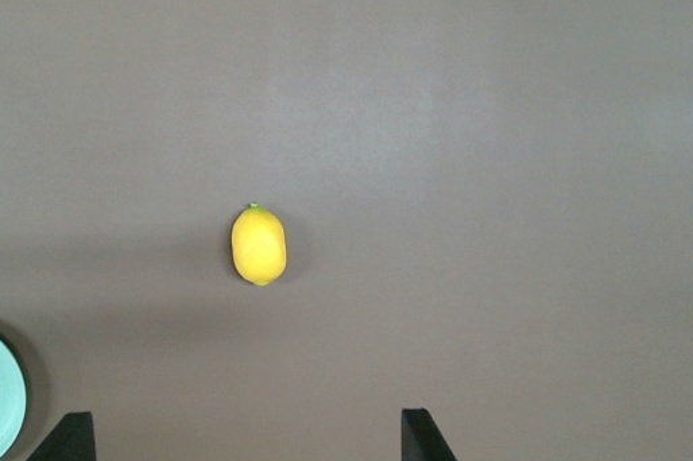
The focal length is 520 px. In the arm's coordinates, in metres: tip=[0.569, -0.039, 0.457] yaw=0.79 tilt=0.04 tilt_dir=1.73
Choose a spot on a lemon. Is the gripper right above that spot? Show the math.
Lemon: at (258, 231)
Spot straight below the gripper: (261, 252)
Gap right in the picture ≈ -0.003 m
Gap up in the picture ≈ 0.023 m
Picture right, in the arm's axes = (cos(yaw), sin(yaw)) = (cos(0.79), sin(0.79)) = (0.704, 0.710)
Picture up, in the arm's axes = (-sin(yaw), cos(yaw)) = (-0.710, 0.704)
Move = gap right × picture right + gap up × picture up = -0.003 × (0.704, 0.710) + 0.023 × (-0.710, 0.704) = (-0.018, 0.014) m
New position = tip + move = (0.569, -0.039) + (-0.018, 0.014) = (0.551, -0.025) m
Distance to move = √((-0.018)² + 0.014²) = 0.023 m
Lined up (within 0.02 m)? 0.023 ≥ 0.02, so no
